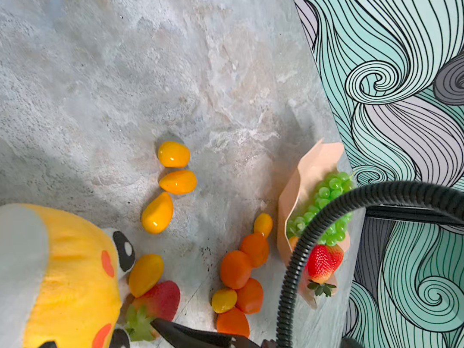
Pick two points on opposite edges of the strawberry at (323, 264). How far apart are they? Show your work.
Physical size ≈ 7.6 cm
Endpoints: (316, 294), (329, 246)
Apparent size = sqrt((329 - 316)^2 + (294 - 246)^2) = 50 px
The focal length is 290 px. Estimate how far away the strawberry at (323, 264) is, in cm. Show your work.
Distance from the camera = focal length * physical size / apparent size = 290 * 7.6 / 50 = 44.1 cm
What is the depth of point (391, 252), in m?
0.873
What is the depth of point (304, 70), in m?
0.530
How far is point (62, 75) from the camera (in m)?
0.215
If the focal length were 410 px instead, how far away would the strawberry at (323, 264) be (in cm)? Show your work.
Distance from the camera = focal length * physical size / apparent size = 410 * 7.6 / 50 = 62.3 cm
